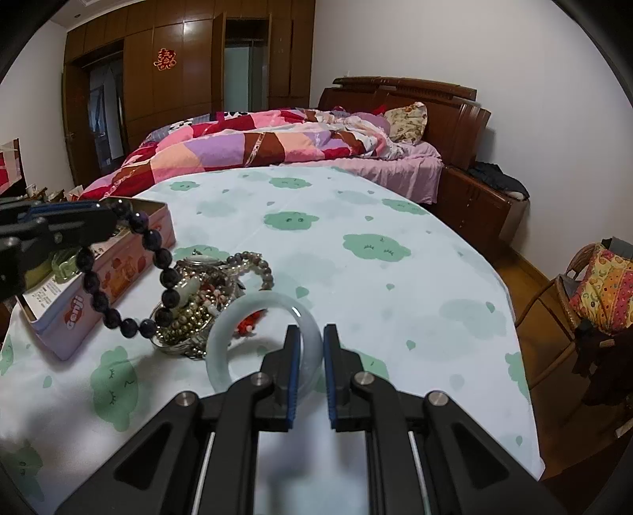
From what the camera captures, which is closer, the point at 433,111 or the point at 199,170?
the point at 199,170

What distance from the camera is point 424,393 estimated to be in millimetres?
124

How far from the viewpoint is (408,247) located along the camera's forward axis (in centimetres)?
24.7

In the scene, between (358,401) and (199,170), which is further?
(199,170)

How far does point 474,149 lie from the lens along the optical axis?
1.164 meters

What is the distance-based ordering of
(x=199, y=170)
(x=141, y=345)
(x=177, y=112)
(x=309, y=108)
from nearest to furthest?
(x=141, y=345) → (x=199, y=170) → (x=177, y=112) → (x=309, y=108)

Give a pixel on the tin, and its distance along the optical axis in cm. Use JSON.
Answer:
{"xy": [103, 277], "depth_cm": 15.8}

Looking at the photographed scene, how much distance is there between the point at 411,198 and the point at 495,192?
1.748 ft

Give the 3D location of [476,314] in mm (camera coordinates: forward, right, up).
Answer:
(169, 142, -37)

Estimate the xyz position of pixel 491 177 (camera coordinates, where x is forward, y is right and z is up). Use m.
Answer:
(1.091, 1.113, 0.566)

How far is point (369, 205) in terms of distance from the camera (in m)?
0.320

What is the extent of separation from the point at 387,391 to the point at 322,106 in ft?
10.068

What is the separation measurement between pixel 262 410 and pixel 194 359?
101 mm

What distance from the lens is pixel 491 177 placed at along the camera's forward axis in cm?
109.6

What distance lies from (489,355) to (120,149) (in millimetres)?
5325

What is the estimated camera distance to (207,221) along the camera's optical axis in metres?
0.287

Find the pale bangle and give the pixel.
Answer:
(261, 341)

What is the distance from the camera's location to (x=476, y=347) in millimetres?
144

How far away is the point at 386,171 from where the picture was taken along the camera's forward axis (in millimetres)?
1141
